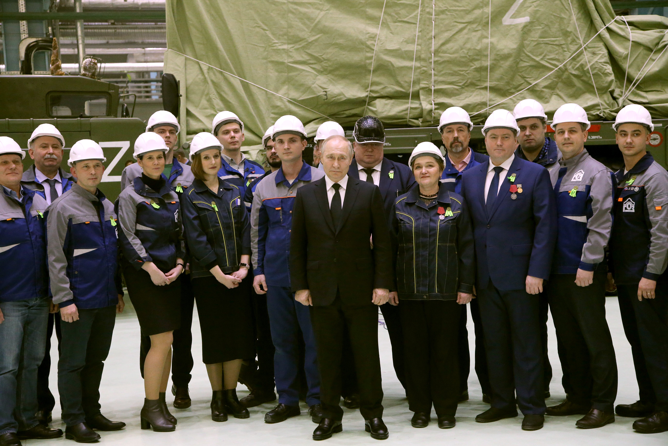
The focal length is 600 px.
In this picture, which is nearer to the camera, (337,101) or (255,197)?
(255,197)

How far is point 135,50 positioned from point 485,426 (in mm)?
14009

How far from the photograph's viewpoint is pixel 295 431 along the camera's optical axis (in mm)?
3598

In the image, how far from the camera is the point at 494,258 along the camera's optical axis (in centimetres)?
358

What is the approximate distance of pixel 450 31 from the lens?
21.2 ft

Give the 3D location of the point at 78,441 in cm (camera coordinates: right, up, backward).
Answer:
(-148, -127, -348)

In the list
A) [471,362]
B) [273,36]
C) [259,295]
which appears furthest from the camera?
[273,36]

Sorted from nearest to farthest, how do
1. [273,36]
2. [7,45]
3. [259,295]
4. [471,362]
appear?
[259,295] → [471,362] → [273,36] → [7,45]

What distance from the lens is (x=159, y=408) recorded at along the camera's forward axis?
12.2 ft

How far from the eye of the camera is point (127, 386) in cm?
465

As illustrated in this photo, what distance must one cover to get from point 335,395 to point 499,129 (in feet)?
6.19

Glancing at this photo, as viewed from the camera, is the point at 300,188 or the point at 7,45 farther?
the point at 7,45

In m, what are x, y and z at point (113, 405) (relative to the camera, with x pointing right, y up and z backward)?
(-1.55, -1.28, -4.22)

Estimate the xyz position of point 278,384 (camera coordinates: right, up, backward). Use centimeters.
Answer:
(-36, -104, -389)

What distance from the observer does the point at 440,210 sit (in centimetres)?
360

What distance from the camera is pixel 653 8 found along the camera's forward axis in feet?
34.0

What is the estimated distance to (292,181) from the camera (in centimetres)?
389

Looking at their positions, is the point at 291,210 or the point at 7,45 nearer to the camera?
the point at 291,210

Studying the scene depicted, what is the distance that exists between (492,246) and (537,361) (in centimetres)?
73

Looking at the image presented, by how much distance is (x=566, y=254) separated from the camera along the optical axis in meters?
3.57

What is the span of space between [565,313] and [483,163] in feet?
3.45

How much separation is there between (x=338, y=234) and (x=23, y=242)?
72.0 inches

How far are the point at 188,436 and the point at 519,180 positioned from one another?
8.16 ft
